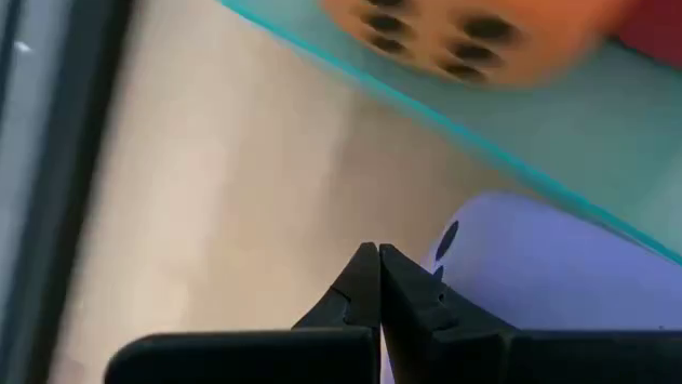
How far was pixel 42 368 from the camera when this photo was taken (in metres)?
0.18

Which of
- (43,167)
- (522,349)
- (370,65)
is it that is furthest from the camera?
(43,167)

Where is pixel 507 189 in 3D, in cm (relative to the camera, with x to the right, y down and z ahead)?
(6.9, -0.1, 14.3)

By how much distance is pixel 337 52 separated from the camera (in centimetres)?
14.2

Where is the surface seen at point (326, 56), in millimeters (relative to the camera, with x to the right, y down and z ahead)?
(-6, -55, 143)

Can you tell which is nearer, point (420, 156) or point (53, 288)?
point (420, 156)

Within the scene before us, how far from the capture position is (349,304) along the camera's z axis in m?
0.07

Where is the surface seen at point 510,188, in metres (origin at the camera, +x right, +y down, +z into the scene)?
(0.070, -0.001, 0.143)

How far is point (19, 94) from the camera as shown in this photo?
0.516 feet

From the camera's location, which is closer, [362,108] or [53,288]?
[362,108]

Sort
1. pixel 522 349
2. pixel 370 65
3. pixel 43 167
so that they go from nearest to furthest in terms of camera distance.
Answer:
pixel 522 349 < pixel 370 65 < pixel 43 167

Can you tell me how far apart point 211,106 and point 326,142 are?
53 mm

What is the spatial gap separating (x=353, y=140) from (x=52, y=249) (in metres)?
0.15

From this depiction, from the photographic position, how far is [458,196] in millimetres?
146

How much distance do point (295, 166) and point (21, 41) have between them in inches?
5.15

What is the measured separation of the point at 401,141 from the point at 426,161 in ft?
0.04

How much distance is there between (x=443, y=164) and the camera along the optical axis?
14.5 cm

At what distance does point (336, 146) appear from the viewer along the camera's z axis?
149mm

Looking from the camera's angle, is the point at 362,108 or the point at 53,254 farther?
the point at 53,254

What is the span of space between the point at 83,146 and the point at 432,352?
17.4cm

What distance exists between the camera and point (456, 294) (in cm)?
7.2

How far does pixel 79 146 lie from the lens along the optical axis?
0.527 feet

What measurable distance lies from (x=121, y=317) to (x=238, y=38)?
0.469ft
